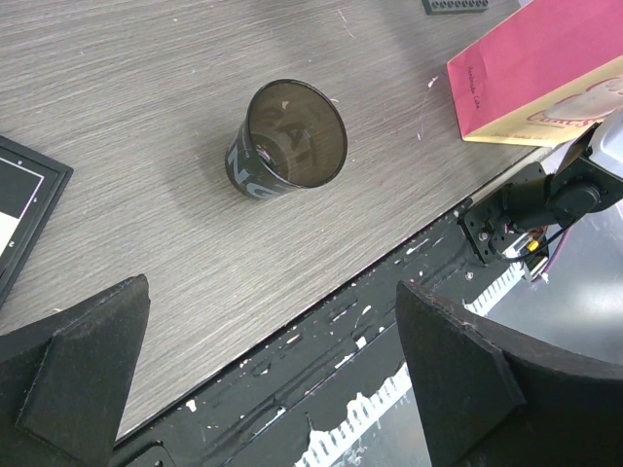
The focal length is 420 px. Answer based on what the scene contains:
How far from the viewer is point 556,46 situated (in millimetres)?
463

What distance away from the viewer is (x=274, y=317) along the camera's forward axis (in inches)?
15.26

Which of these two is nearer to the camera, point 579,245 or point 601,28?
point 601,28

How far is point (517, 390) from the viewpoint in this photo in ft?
0.253

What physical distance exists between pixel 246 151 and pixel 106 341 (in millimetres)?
224

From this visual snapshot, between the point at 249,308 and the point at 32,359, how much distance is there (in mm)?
305

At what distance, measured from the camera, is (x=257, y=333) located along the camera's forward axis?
376 millimetres

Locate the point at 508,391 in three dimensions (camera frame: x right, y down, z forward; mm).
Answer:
(36, 29, 80)

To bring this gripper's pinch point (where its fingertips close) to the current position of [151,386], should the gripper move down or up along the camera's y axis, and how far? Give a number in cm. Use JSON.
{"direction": "down", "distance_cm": 10.3}

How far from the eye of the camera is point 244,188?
0.371 meters

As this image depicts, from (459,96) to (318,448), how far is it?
460mm

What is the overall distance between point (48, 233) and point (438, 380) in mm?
304

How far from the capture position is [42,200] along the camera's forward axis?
0.288 metres

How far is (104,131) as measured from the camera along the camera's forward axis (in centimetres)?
33.8

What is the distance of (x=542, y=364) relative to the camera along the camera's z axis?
0.074m

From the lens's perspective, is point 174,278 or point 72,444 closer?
point 72,444

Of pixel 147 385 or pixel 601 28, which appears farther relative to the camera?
pixel 601 28

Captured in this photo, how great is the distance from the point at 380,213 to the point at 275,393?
0.222 m

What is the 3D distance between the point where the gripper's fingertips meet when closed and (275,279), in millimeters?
249

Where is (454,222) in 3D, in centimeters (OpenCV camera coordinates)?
(17.4, -1.4, 53.3)

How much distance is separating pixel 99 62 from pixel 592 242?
71.6cm

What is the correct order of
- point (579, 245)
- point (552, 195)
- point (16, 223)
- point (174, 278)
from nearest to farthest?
1. point (16, 223)
2. point (174, 278)
3. point (552, 195)
4. point (579, 245)

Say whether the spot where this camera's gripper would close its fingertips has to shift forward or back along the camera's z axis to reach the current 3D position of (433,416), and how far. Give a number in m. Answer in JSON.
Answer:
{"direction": "back", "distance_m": 0.033}

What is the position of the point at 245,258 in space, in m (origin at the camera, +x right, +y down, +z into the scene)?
(-0.061, 0.023, 0.384)

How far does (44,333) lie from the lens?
0.088 m

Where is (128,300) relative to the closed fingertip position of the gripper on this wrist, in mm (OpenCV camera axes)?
(-41, 2, -25)

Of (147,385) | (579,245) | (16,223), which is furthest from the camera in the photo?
(579,245)
